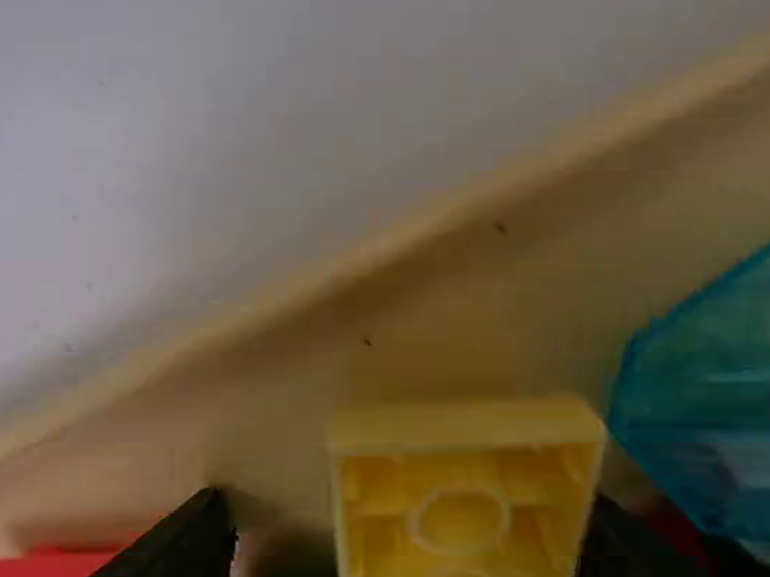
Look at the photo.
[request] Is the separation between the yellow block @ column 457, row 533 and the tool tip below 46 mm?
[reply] yes
